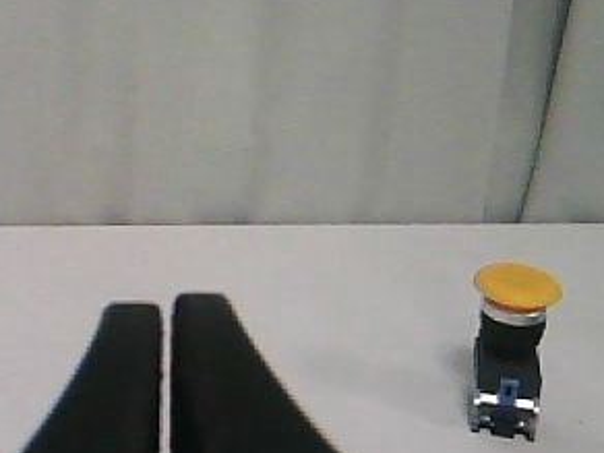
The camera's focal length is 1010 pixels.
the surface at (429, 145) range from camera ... 0.698 metres
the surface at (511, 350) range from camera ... 0.501 metres
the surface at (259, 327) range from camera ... 0.587 metres
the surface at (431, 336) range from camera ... 0.595 metres
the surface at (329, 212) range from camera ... 0.714 metres
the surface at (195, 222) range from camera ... 0.703 metres
